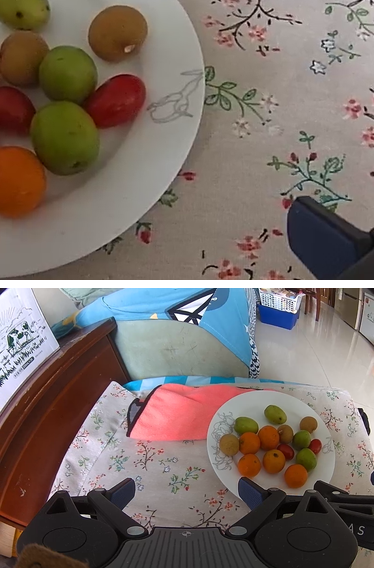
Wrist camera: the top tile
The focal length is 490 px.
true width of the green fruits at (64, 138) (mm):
29
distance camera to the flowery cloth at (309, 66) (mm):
262
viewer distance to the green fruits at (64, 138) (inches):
8.1
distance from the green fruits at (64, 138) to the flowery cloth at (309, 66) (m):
0.144
